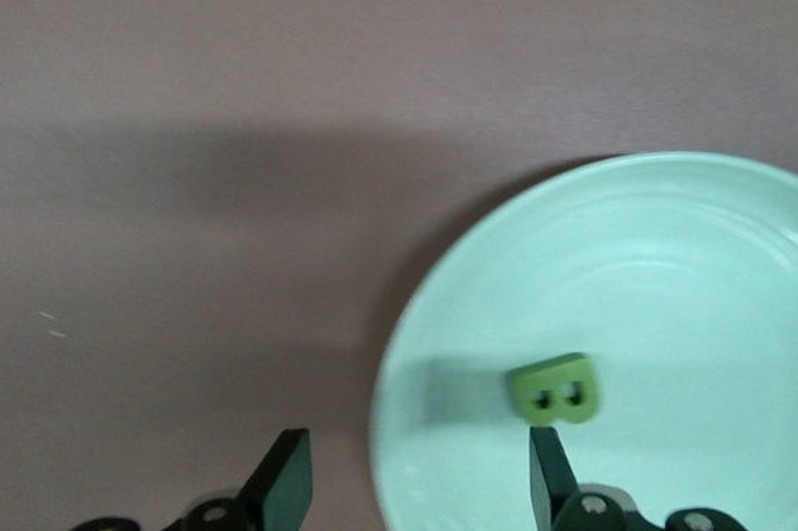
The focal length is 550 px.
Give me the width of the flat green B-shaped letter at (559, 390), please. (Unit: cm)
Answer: 3.2 centimeters
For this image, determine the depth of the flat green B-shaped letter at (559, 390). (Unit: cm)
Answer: 20.0 centimeters
